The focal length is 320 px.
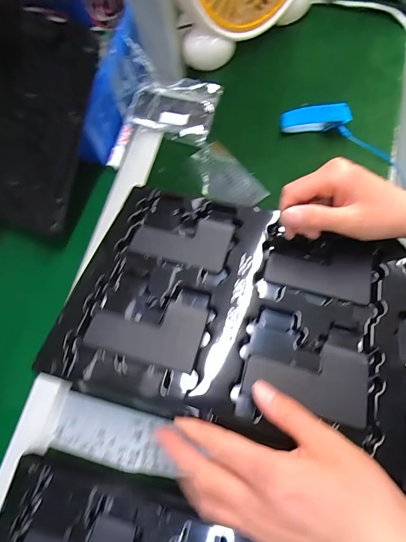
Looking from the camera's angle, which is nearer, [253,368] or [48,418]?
[253,368]

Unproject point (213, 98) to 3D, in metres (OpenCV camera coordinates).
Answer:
(0.015, -0.234, 0.435)

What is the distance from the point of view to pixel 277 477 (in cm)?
19.2

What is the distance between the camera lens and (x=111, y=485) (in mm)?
291

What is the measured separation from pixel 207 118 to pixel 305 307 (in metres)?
0.291

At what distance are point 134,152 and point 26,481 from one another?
0.381m

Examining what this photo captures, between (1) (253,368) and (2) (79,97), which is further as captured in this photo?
(2) (79,97)

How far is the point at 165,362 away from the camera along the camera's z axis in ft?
0.859

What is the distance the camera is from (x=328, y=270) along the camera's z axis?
1.008 feet

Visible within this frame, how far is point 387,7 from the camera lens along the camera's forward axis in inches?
17.93

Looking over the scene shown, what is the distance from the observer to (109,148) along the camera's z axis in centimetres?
41.5

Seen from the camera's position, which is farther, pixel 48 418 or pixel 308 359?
pixel 48 418

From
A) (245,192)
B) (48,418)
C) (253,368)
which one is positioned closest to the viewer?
(253,368)

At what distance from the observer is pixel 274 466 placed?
0.197 meters

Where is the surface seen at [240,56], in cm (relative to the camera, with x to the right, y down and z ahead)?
(5.4, -30.7, 45.9)

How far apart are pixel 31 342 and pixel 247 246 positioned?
359mm

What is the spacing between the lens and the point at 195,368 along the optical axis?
0.864 feet

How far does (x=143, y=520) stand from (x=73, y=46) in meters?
0.444

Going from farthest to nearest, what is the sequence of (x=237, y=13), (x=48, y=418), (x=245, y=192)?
1. (x=237, y=13)
2. (x=245, y=192)
3. (x=48, y=418)

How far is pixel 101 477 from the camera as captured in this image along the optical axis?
30.0 cm

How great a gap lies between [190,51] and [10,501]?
1.788 ft

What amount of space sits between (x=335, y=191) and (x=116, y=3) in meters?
0.353

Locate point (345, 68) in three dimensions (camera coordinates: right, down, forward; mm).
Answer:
(215, -305, 483)
